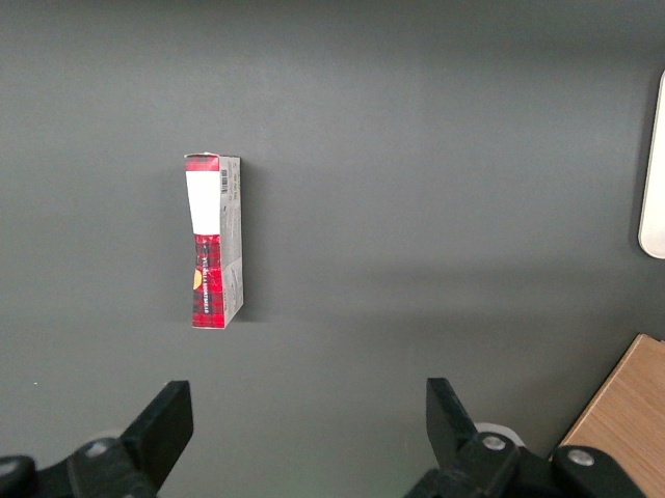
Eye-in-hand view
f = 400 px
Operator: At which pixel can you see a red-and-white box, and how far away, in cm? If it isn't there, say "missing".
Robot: (213, 244), 45 cm
